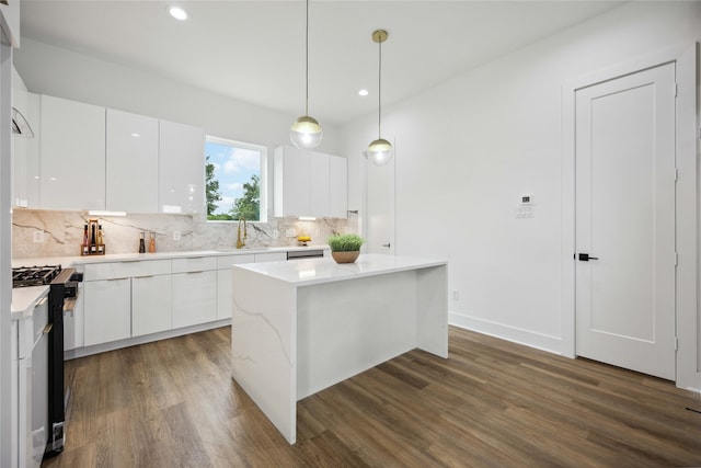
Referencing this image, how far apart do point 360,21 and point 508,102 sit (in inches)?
67.9

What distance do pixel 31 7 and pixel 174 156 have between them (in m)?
1.47

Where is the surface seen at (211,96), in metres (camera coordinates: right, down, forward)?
(-1.84, -1.82, 3.94)

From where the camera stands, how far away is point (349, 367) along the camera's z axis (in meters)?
2.37

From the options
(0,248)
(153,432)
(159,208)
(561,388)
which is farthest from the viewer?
(159,208)

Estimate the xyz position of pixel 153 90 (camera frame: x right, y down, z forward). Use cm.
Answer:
(-231, -169, 349)

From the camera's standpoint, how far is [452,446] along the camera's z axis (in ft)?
5.29

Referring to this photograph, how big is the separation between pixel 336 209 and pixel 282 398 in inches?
140

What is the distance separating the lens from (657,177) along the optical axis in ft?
7.46

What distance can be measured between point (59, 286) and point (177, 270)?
166 cm

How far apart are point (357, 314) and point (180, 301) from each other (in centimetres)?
202

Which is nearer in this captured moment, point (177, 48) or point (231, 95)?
point (177, 48)

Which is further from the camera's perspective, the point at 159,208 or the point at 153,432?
the point at 159,208

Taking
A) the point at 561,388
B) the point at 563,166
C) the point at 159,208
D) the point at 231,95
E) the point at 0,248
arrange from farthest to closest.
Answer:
1. the point at 231,95
2. the point at 159,208
3. the point at 563,166
4. the point at 561,388
5. the point at 0,248

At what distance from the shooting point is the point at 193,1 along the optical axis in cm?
237

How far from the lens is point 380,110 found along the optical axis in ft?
14.8

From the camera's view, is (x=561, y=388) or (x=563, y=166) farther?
(x=563, y=166)

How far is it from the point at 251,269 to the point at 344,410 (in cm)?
113

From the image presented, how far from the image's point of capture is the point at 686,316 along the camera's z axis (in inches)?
85.3

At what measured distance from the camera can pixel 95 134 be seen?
285 cm

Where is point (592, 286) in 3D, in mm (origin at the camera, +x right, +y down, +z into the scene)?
(2133, 464, 2621)

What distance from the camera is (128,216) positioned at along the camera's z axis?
335 centimetres

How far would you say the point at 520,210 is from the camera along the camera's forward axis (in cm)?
302
